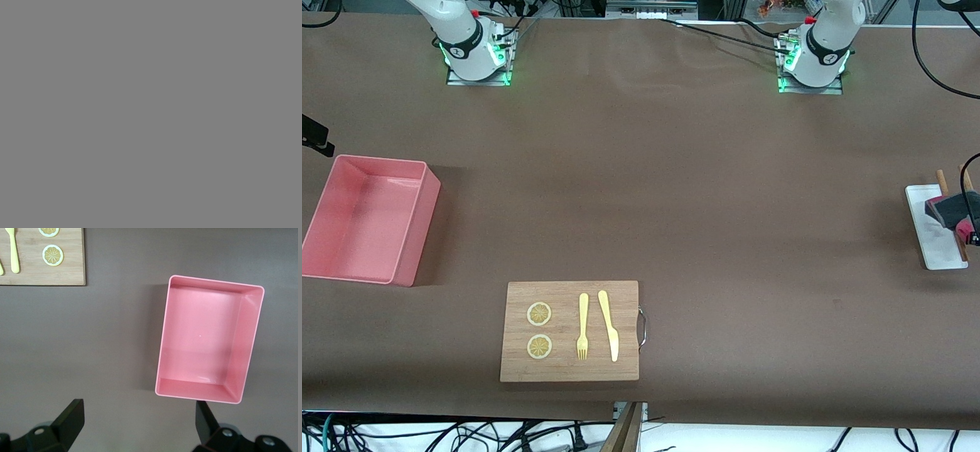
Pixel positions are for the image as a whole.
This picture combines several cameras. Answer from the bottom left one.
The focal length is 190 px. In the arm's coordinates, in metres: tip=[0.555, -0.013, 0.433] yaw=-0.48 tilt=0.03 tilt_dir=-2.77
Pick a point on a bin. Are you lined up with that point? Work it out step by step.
Bin: at (217, 281)
Spot straight below the gripper: (152, 334)
Offset right in the picture ≈ 0.166 m
Offset up in the picture ≈ 0.145 m
Picture right, in the arm's axes = (cos(yaw), sin(yaw)) = (cos(-0.48), sin(-0.48)) = (0.887, -0.462)
Picture up, in the arm's axes = (-sin(yaw), cos(yaw)) = (0.462, 0.887)
Move = offset right · picture right + offset up · picture up = 0.166 · (0.887, -0.462) + 0.145 · (0.462, 0.887) = (0.214, 0.052) m
New position = tip + move = (0.555, -0.013) + (0.214, 0.052) = (0.769, 0.039) m
Length of the move = √(0.214² + 0.052²) = 0.220 m
Lined up (within 0.02 m)? 0.220 ≥ 0.02, so no
